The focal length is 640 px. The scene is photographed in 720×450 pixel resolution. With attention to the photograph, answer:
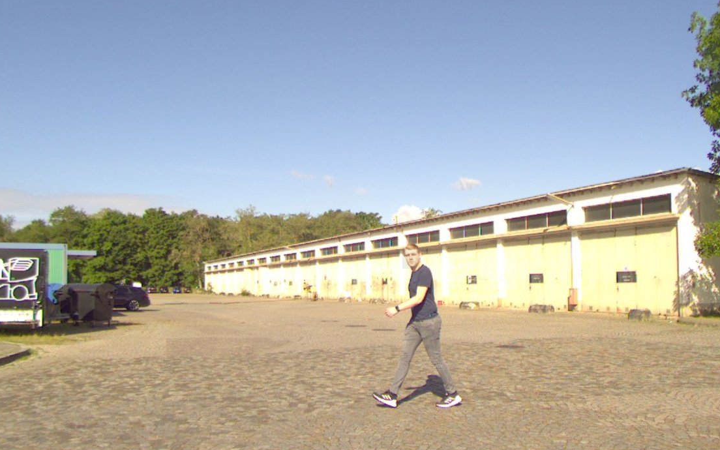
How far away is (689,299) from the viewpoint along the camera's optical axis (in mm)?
25346

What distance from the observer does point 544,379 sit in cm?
910

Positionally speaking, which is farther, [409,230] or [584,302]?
[409,230]

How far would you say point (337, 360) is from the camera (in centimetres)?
1140

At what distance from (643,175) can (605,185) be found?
6.77 feet

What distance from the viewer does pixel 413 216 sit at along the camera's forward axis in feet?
147

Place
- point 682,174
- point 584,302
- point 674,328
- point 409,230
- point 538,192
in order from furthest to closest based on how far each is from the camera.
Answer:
point 409,230
point 538,192
point 584,302
point 682,174
point 674,328

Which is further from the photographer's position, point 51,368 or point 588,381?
point 51,368

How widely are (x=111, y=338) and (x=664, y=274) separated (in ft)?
70.5

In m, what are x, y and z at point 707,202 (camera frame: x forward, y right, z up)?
(26.13, 13.92, 0.85)

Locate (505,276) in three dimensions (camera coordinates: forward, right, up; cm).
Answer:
(3604, 815, -278)

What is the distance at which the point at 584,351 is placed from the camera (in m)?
12.9

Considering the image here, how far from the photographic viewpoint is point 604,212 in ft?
106

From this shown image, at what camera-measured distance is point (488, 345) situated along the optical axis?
1418 cm

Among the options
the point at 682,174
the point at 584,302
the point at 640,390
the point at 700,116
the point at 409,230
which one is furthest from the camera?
the point at 409,230

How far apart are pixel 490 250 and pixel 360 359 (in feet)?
87.8

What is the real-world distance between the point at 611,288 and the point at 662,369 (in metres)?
19.8

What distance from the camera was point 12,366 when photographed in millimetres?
11274

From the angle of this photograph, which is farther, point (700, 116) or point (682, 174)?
point (682, 174)

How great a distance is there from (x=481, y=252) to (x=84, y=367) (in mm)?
29658

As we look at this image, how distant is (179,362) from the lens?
37.1ft

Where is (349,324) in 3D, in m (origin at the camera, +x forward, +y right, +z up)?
(21.35, -0.35, -3.20)

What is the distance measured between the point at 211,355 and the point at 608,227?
22.0m
